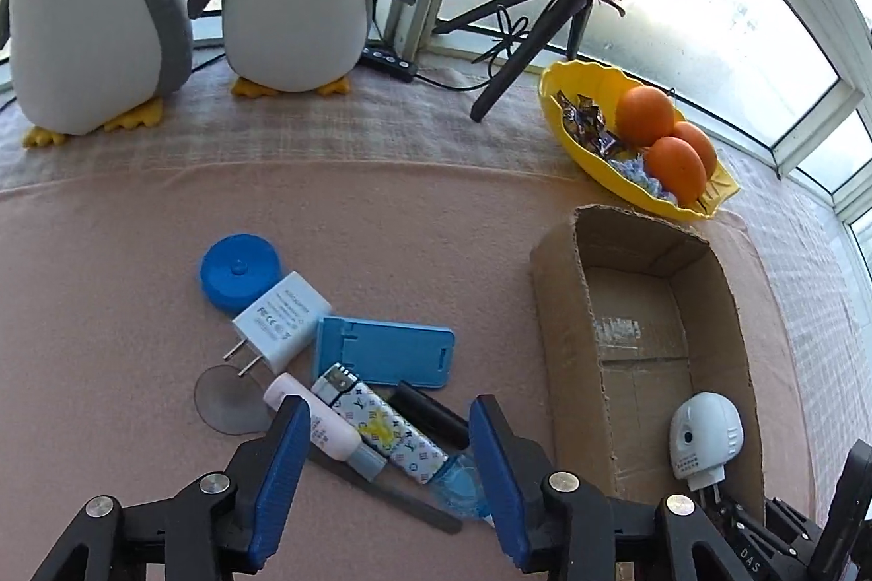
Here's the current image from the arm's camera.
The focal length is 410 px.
Is the cardboard box at pixel (639, 327) nearer the camera than the blue round lid at pixel (240, 267), or is it the reverse?
It looks like the blue round lid is nearer.
how far away is the patterned lighter at pixel (383, 428) from the camera in this shot
Answer in mm.
Close to 206 mm.
Longest side of the patterned lighter at pixel (383, 428) — how long in mm?
Best guess, 81 mm.
